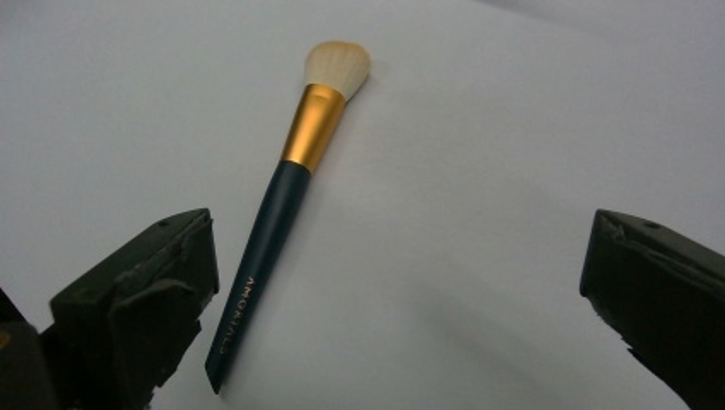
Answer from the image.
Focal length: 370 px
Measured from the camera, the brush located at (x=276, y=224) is 16.2 cm away.
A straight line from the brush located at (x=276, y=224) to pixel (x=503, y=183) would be 10.4 cm long.
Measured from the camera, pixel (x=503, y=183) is 17.0 cm away.
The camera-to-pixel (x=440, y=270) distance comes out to 15.6 cm.
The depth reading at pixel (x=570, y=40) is 20.2 cm.
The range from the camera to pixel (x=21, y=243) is 19.3 cm.
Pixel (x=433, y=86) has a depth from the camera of 20.0 cm.
